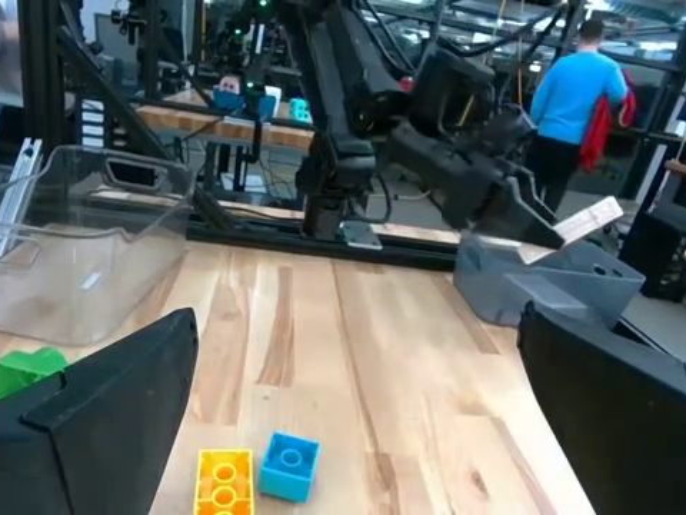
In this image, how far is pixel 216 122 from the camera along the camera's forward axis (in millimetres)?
1551

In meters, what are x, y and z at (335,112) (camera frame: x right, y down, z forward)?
(-0.010, -0.181, 0.579)

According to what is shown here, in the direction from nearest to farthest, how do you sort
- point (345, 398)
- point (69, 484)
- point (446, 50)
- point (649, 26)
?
point (69, 484), point (345, 398), point (446, 50), point (649, 26)

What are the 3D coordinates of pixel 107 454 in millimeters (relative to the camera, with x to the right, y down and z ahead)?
(-36, 30, 69)

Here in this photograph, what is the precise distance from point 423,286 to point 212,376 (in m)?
0.332

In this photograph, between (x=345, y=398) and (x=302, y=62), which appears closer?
(x=345, y=398)

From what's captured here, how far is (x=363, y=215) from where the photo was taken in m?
0.763

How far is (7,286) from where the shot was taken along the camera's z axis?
354mm

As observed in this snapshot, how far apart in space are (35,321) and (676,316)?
11.174 feet

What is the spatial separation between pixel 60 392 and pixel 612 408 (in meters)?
0.088

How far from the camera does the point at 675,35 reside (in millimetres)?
4685

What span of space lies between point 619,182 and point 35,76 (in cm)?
563.4

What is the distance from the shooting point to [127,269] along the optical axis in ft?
1.309

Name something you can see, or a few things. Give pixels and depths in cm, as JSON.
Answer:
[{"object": "grey box", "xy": [542, 279], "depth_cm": 54.3}, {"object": "pack", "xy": [588, 219], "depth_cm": 46.3}]

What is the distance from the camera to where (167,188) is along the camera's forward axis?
22.74 inches

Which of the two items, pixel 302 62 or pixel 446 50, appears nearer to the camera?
pixel 446 50

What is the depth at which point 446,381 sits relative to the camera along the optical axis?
439mm

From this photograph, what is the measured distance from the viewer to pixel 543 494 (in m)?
0.335
